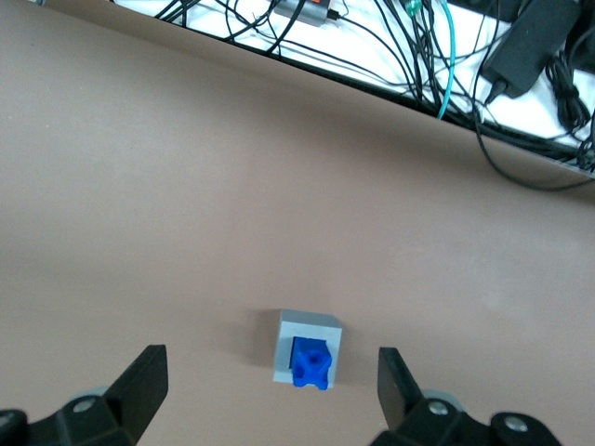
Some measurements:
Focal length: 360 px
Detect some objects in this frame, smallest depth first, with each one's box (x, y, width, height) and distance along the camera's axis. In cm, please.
1. blue plastic block: [291, 337, 41, 53]; 46.9 cm
2. light gray block: [273, 309, 69, 79]; 52.4 cm
3. black power adapter: [481, 0, 100, 103]; 61.3 cm

